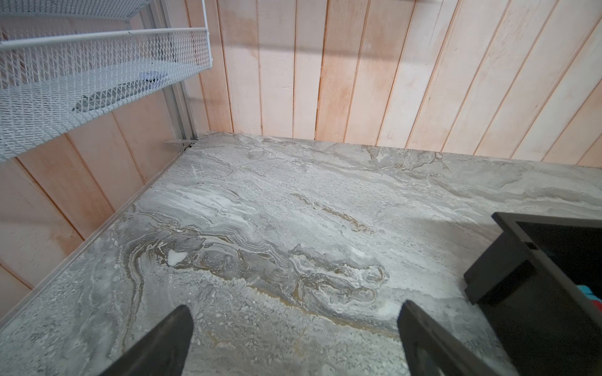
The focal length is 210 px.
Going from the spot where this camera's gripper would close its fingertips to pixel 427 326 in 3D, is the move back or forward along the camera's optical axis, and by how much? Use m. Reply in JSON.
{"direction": "back", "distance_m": 0.019}

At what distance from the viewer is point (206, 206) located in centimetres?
28.6

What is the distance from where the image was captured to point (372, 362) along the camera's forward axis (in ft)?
0.539

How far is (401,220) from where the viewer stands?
0.281m

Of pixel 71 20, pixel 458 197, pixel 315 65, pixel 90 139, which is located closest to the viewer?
pixel 71 20

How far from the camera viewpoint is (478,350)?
0.172 meters

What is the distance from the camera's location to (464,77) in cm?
37.1

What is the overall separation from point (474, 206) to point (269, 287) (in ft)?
1.021

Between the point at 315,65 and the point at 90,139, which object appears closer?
the point at 90,139

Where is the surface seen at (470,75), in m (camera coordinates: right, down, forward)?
(0.307, -0.193, 0.368)

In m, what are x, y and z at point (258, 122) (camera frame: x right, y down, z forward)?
(-0.078, -0.137, 0.445)

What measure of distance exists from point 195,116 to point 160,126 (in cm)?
7.3

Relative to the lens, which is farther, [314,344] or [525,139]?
[525,139]

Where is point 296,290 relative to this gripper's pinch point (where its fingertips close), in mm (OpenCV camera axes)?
(1, 39, 110)

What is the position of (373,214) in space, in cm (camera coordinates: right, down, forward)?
(10.8, 2.8, 28.8)

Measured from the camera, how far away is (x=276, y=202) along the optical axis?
0.298m

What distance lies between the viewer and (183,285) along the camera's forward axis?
204 millimetres

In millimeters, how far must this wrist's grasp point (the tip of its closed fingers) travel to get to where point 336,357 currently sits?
106

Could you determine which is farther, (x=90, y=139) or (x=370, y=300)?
(x=90, y=139)

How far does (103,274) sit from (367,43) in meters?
0.465

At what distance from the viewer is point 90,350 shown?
163 millimetres

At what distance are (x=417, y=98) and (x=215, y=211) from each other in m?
0.401

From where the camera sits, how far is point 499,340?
0.178m

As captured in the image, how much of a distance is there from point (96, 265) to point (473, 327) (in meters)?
0.367

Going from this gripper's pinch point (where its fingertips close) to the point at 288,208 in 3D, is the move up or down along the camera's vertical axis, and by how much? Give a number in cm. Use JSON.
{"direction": "up", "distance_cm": 3.0}

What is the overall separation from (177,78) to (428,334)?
1.044 ft

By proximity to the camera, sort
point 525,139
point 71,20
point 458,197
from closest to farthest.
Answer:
point 71,20 → point 458,197 → point 525,139
